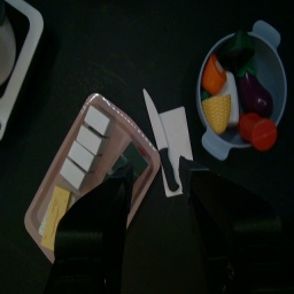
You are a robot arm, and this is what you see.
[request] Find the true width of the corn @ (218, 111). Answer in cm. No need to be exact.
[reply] 3 cm
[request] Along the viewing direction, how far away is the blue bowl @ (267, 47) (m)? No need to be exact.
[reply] 0.24 m
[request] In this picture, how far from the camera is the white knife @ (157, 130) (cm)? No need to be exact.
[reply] 30 cm
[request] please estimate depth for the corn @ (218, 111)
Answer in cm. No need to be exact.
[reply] 23 cm
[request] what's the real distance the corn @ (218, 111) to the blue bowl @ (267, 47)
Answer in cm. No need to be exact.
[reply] 10 cm
